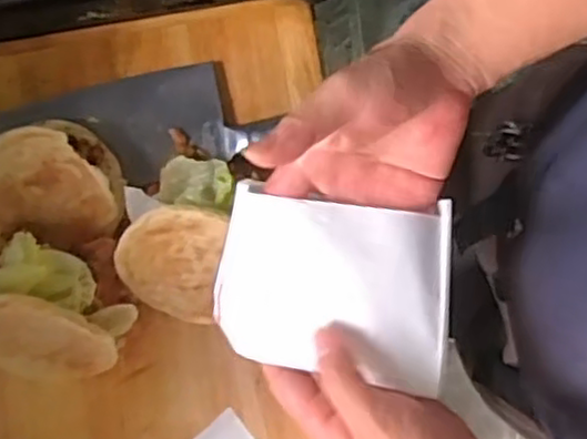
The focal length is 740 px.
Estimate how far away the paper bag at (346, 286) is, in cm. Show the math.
Edges: (214, 290), (449, 290)
Real size ≈ 13.5 cm
Size in the image = 449 - 214 = 235 px
Distance from the camera = focal length · real size / size in the image = 740 · 13.5 / 235 = 42.5 cm
